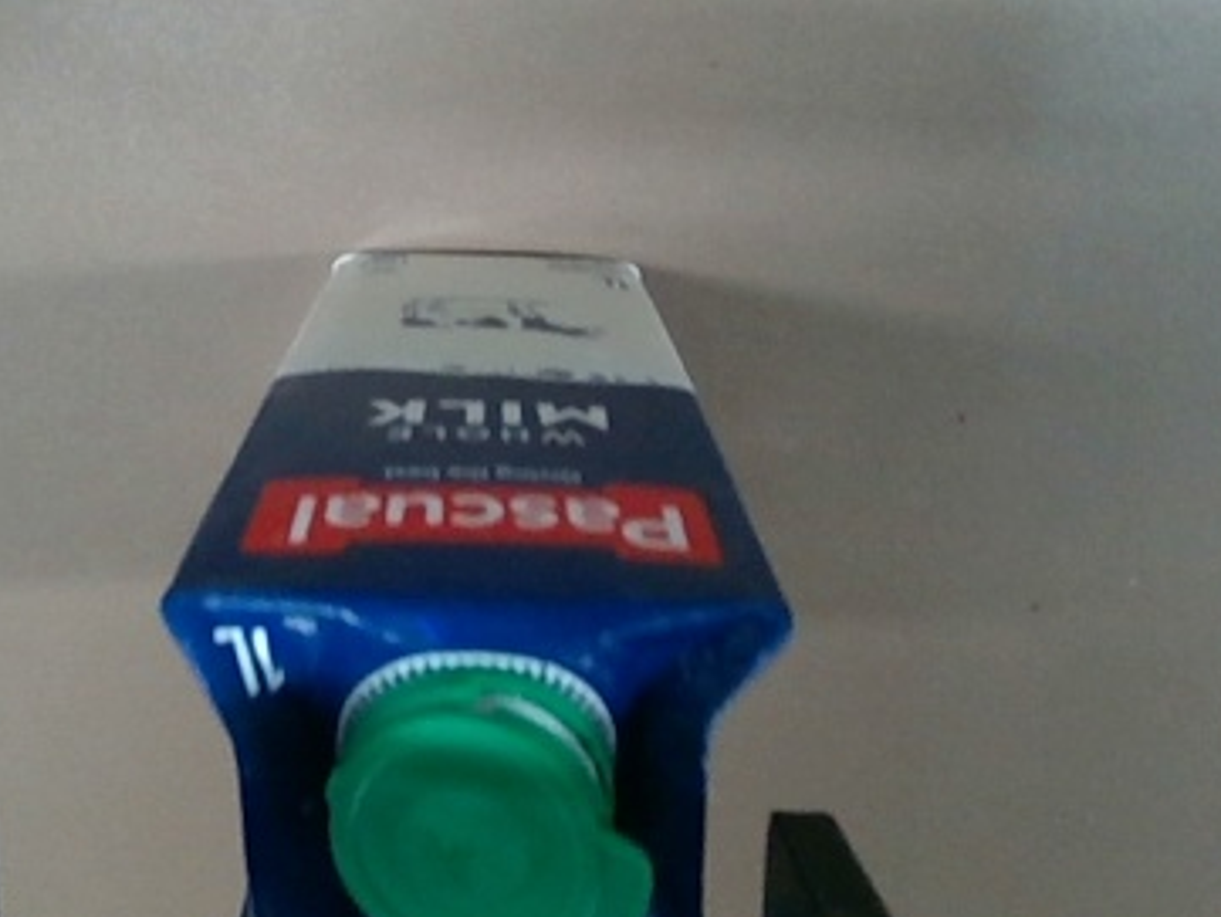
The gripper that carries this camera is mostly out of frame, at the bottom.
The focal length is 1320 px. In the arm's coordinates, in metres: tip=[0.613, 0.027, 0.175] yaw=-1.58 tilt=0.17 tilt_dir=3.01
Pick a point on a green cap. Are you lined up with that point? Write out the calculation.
Green cap: at (478, 854)
Where the gripper would land: (381, 882)
Gap right in the picture ≈ 0.013 m
Gap up in the picture ≈ 0.020 m
Picture right, in the arm's axes = (cos(yaw), sin(yaw)) = (cos(-1.58), sin(-1.58)) = (-0.009, -1.000)
Picture up, in the arm's axes = (-sin(yaw), cos(yaw)) = (1.000, -0.009)
Move = gap right × picture right + gap up × picture up = 0.013 × (-0.009, -1.000) + 0.020 × (1.000, -0.009) = (0.020, -0.013) m
Goal = tip + move = (0.613, 0.027) + (0.020, -0.013) = (0.633, 0.014) m
Distance to move = √(0.020² + (-0.013)²) = 0.024 m
Lined up (within 0.02 m)? 0.024 ≥ 0.02, so no
